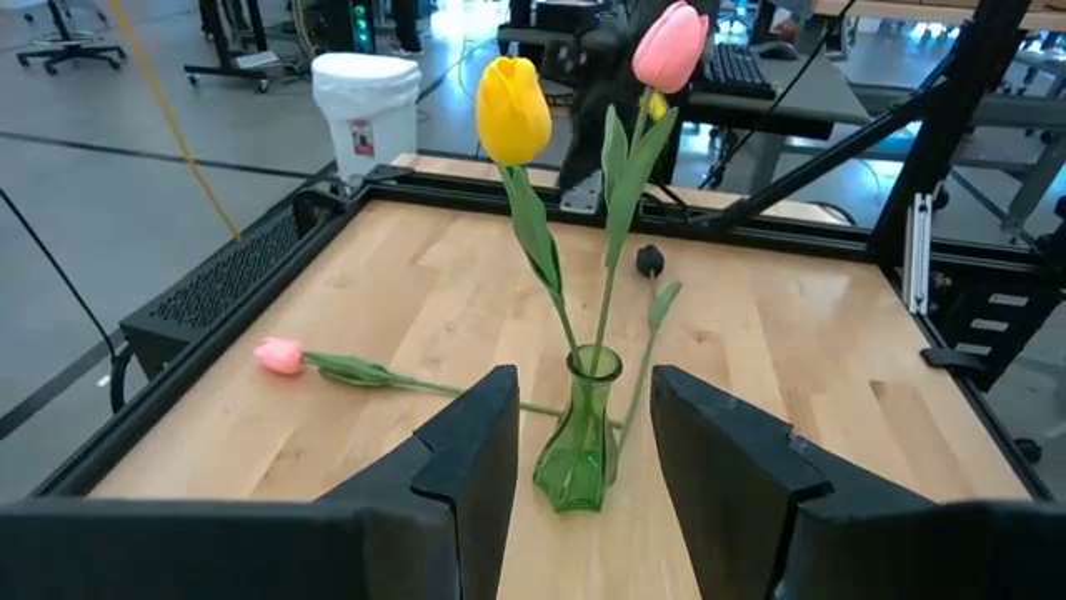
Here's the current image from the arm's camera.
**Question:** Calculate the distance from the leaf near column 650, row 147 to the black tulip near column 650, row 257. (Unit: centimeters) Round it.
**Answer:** About 38cm.

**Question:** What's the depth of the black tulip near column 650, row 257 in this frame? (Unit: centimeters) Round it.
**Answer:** 68cm or so.

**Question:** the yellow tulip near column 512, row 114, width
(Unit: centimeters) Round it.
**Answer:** Approximately 3cm.

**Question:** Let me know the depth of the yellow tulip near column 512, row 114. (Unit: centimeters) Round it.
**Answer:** I'd say 22cm.

